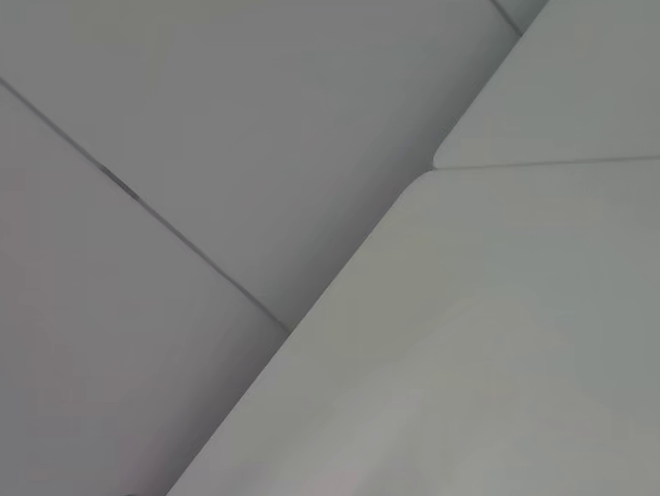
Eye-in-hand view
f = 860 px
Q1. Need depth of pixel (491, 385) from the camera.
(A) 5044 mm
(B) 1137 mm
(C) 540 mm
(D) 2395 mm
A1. C

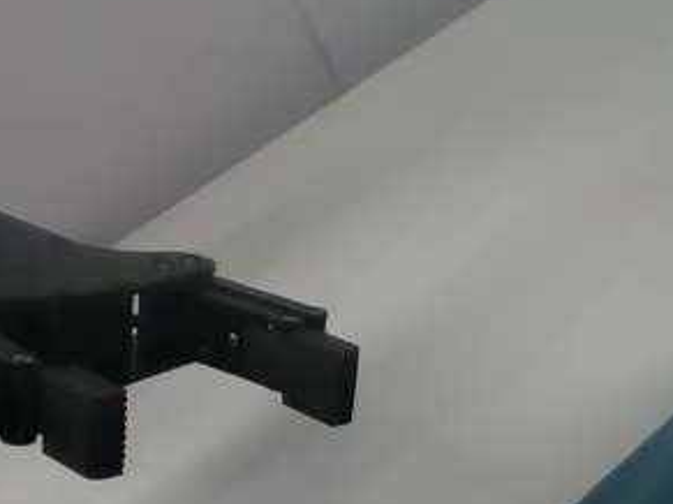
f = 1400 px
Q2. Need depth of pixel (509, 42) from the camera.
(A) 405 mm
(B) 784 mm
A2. B

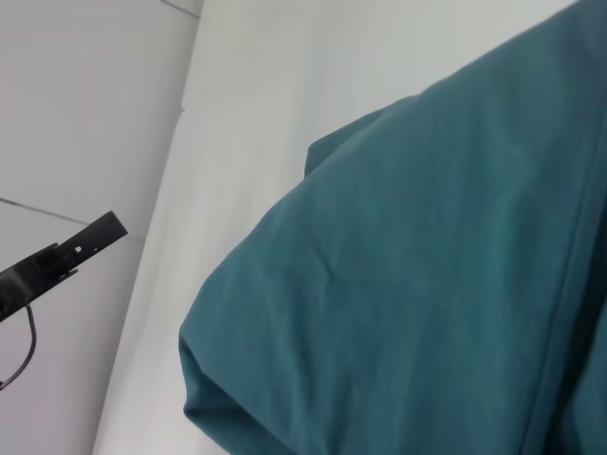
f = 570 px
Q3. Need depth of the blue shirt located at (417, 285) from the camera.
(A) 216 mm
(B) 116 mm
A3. A

